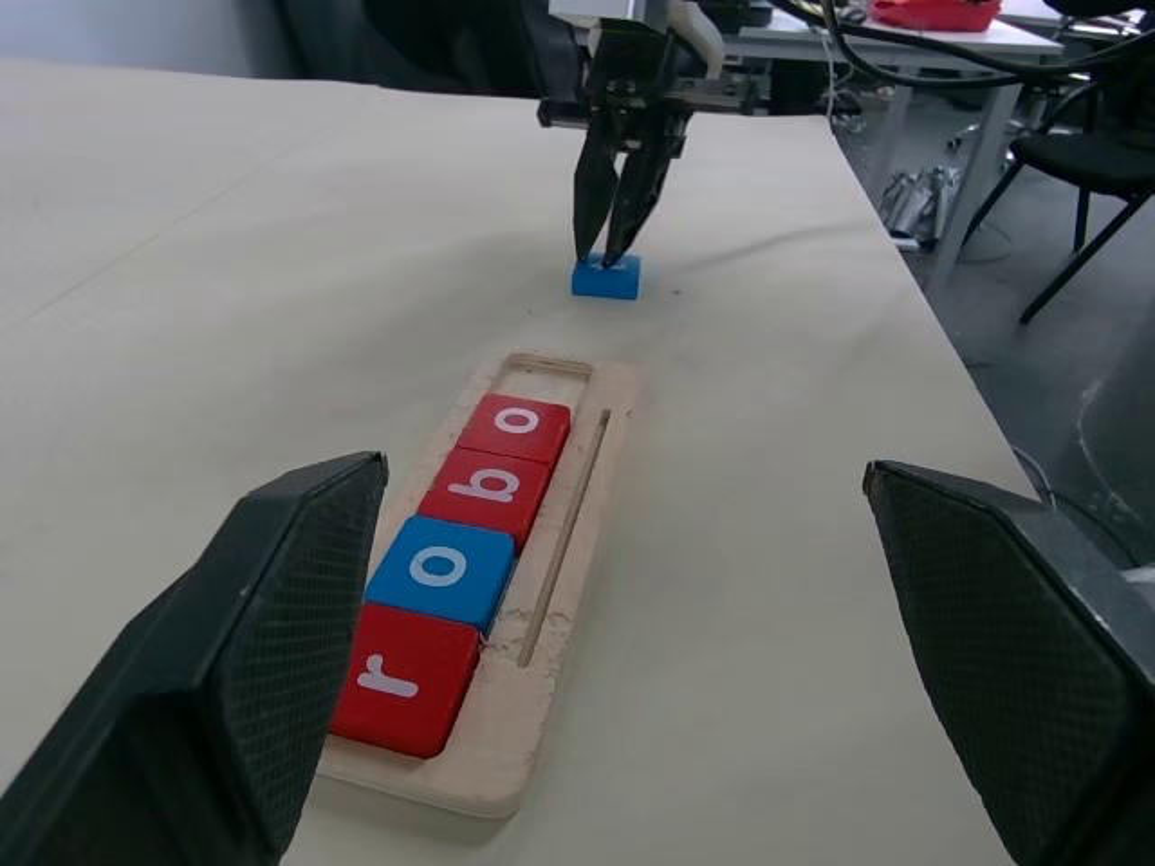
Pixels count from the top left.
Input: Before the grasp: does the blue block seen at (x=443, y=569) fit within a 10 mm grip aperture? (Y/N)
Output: N
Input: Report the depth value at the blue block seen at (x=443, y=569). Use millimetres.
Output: The depth of the blue block seen at (x=443, y=569) is 173 mm.
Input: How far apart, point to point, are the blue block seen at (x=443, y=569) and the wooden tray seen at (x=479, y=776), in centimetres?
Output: The distance separating the blue block seen at (x=443, y=569) and the wooden tray seen at (x=479, y=776) is roughly 5.1 cm.
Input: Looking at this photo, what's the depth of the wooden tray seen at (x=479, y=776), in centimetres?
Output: Looking through the camera, the wooden tray seen at (x=479, y=776) is about 13.6 cm away.
